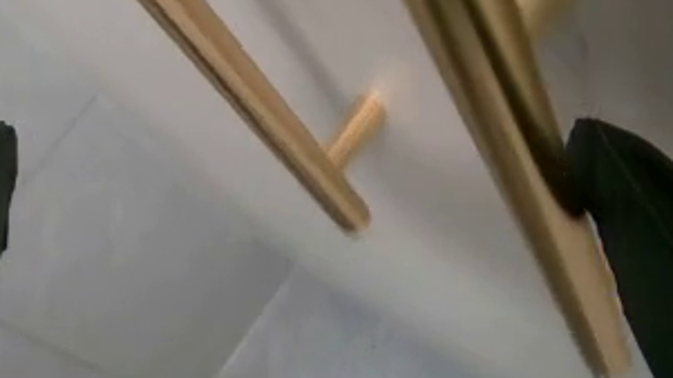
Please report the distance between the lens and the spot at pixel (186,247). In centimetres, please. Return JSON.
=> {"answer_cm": 77.1}
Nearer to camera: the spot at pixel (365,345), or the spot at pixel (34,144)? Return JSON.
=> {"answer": "spot at pixel (34,144)"}
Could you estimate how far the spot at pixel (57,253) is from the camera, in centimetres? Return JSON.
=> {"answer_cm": 66.0}
